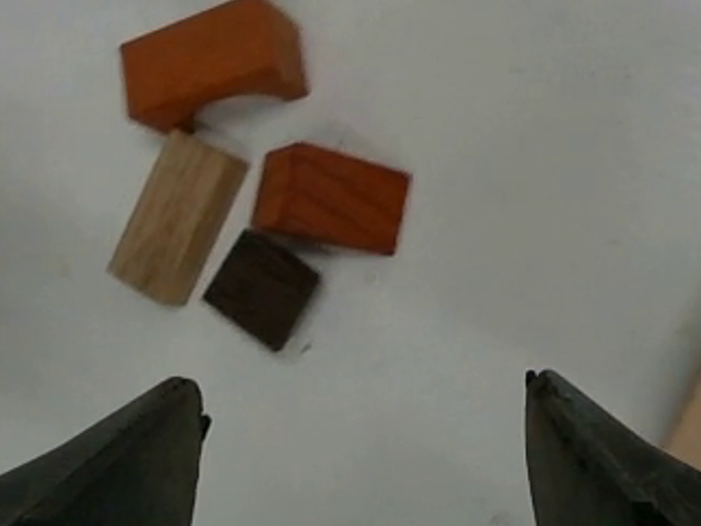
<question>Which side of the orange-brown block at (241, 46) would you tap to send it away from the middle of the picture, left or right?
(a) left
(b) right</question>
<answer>(b)</answer>
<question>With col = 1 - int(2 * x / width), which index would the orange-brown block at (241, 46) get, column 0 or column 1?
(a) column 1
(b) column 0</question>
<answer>(a)</answer>
